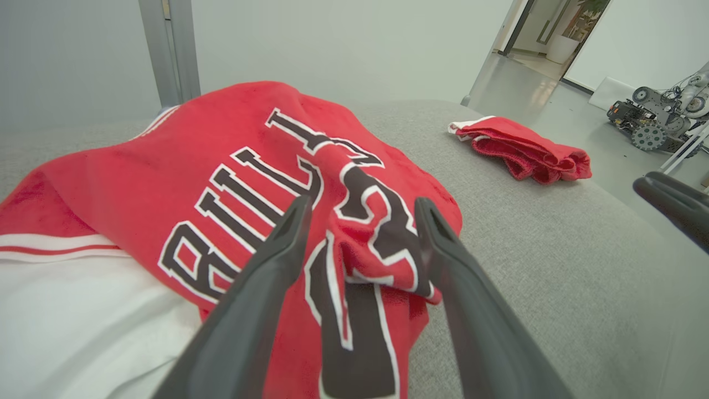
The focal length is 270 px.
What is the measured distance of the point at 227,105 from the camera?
0.555ft

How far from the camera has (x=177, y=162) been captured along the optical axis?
147mm

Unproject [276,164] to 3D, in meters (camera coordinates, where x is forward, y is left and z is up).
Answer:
(0.150, 0.043, 0.014)

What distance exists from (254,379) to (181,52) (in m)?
0.616

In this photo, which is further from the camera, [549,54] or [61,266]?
[549,54]

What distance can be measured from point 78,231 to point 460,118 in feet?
1.713

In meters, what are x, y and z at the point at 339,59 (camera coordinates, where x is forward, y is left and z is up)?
(0.687, 0.038, 0.334)

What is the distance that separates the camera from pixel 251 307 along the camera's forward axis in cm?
6.4

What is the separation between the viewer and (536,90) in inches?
108.35

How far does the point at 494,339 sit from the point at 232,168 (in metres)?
0.137

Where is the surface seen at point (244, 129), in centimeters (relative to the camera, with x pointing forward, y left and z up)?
(16.0, 6.5, 3.6)

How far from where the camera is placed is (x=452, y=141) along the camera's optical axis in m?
0.398

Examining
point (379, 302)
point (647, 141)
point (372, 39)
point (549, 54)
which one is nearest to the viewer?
point (379, 302)

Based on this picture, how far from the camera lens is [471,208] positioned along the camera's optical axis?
0.281 m

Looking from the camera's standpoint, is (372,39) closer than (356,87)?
Yes

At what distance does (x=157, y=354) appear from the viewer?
128 millimetres

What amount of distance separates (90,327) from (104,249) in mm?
43

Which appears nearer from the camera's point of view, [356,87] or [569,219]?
[569,219]

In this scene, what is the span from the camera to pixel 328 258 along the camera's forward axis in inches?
3.81

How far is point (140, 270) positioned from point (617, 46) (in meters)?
3.881

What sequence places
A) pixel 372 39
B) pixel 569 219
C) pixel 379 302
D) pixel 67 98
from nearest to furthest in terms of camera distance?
pixel 379 302
pixel 569 219
pixel 67 98
pixel 372 39

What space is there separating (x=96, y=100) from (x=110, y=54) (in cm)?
9.1

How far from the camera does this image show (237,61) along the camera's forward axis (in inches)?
22.22
